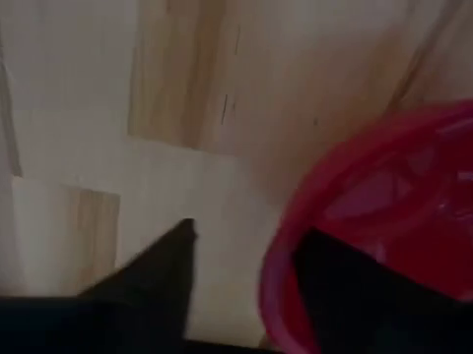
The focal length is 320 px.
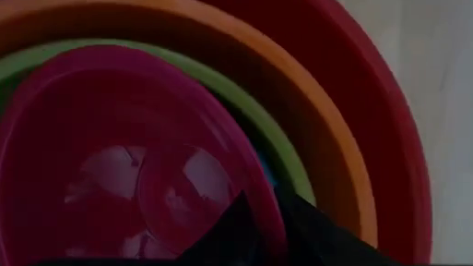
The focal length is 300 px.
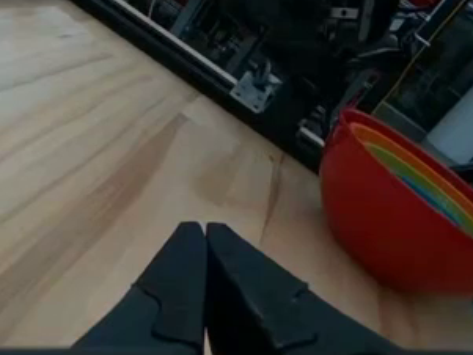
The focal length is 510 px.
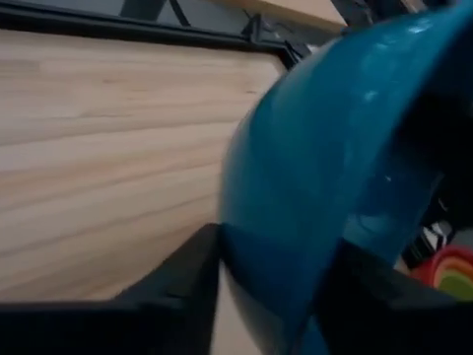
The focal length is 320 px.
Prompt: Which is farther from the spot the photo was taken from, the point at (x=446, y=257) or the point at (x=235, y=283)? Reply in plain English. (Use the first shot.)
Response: Of the point at (x=446, y=257) and the point at (x=235, y=283), the more remote from the camera is the point at (x=235, y=283).

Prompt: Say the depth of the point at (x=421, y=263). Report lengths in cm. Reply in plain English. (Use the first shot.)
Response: The point at (x=421, y=263) has a depth from the camera of 13.3 centimetres.

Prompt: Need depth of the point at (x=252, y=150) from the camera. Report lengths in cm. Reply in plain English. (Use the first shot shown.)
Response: The depth of the point at (x=252, y=150) is 13.1 centimetres.

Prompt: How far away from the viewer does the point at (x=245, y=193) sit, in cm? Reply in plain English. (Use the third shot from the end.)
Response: From the lens, the point at (x=245, y=193) is about 9.3 centimetres away.

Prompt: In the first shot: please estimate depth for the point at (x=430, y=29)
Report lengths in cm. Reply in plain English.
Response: The picture puts the point at (x=430, y=29) at a depth of 11.1 centimetres.

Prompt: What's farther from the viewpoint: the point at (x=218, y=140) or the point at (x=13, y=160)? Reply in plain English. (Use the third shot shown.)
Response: As for the point at (x=218, y=140) and the point at (x=13, y=160), the farther away is the point at (x=218, y=140).

